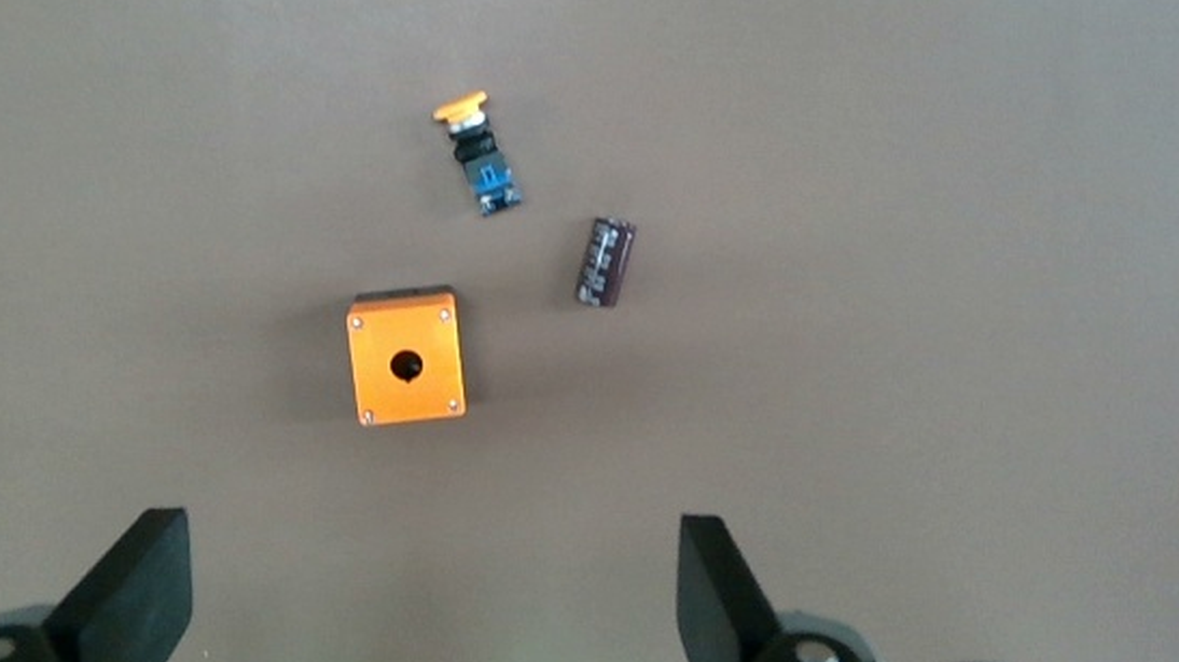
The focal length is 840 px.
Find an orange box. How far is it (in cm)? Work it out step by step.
Position in the image: (401, 331)
Edge pixels: (352, 361), (457, 350)
Span in pixels = √((457 − 352)² + (361 − 350)²) = 106 px
Real span ≈ 7.0 cm
Depth = focal length × real span ÷ span in pixels = 840 × 7.0 ÷ 106 = 55.5 cm
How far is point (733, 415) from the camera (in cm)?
64.7
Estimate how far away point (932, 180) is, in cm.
62.8
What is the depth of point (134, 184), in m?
0.59
